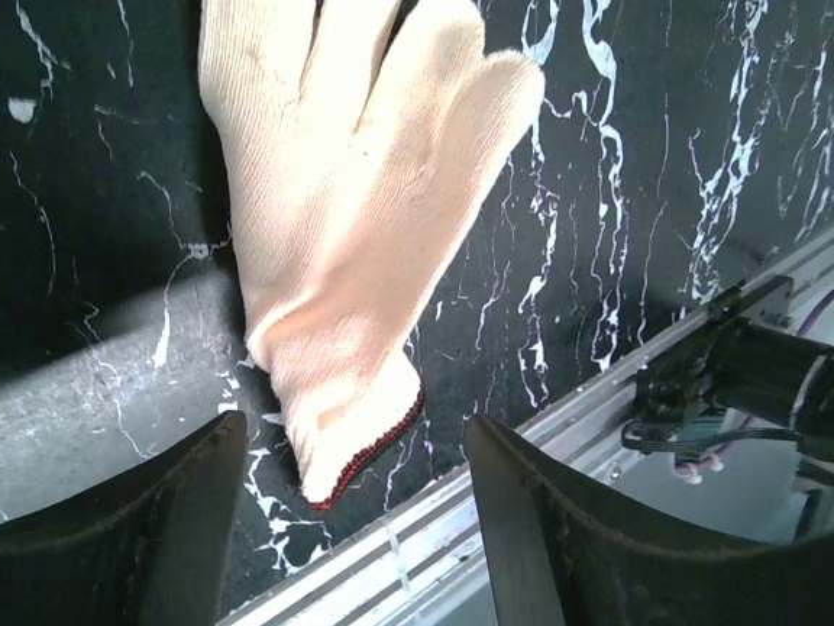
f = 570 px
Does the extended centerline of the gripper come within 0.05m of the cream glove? yep
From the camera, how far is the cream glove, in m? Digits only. 0.186
